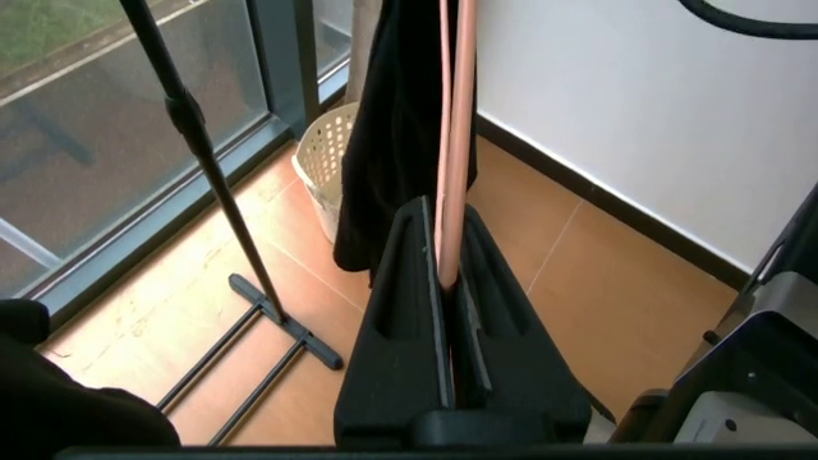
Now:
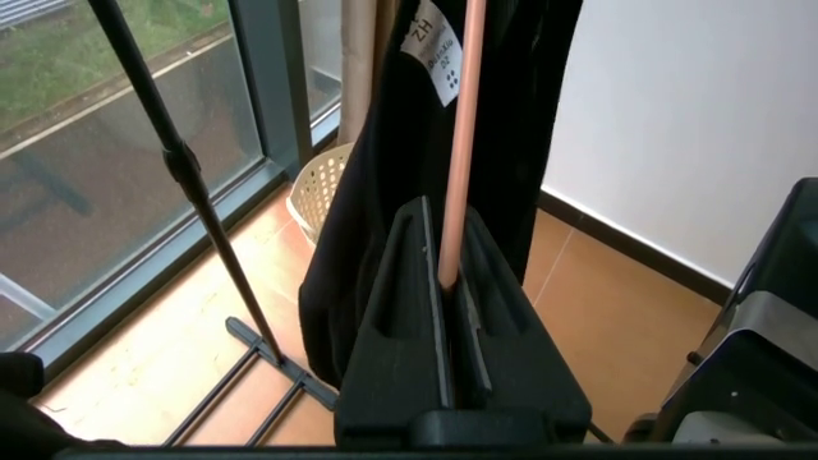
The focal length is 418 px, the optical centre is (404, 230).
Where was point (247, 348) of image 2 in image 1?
[250, 305]
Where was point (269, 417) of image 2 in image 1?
[270, 373]
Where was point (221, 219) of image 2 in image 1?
[226, 174]
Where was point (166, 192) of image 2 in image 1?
[170, 145]
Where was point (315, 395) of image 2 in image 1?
[316, 353]
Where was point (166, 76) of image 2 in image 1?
[169, 24]
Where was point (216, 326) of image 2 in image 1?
[220, 282]
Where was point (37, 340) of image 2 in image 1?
[43, 289]
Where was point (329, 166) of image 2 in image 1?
[336, 125]
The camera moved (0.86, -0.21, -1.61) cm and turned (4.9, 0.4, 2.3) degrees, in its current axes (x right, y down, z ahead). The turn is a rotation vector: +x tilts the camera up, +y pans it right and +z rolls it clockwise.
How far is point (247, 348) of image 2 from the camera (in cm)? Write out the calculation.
Same point in image 1: (250, 305)
Lens distortion: small
With the camera's turn undone = (250, 305) rotated by (-4.9, -0.4, -2.3) degrees = (247, 349)
Shift in y = 349 - 348 = 1 px, too small to triangulate
Depth ≈ 119.5 cm
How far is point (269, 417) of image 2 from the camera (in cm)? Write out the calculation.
Same point in image 1: (270, 373)
Lens distortion: small
With the camera's turn undone = (270, 373) rotated by (-4.9, -0.4, -2.3) degrees = (269, 420)
Shift in y = 420 - 417 = 3 px, too small to triangulate
Depth ≈ 108.5 cm
